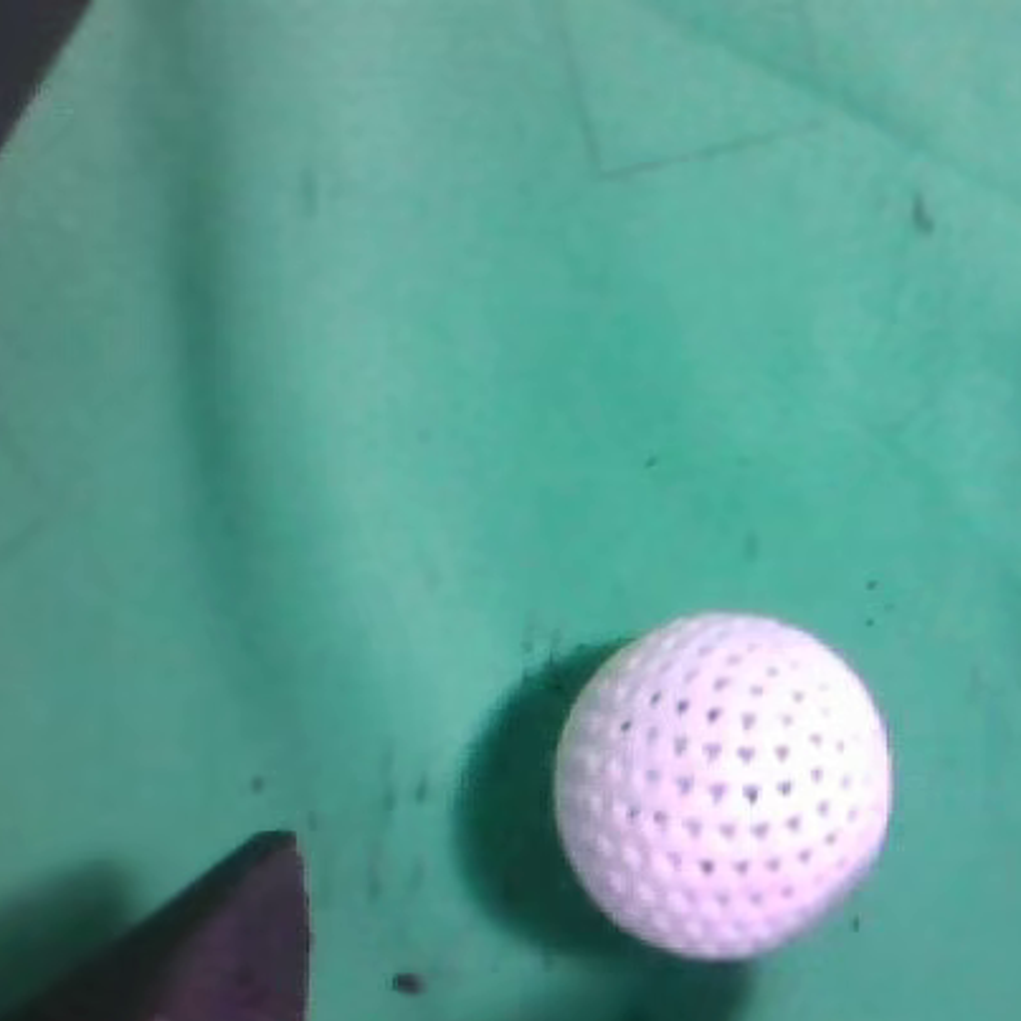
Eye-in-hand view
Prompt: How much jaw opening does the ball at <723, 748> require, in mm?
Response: Approximately 41 mm.

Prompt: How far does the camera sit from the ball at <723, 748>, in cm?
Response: 13.9 cm or so.

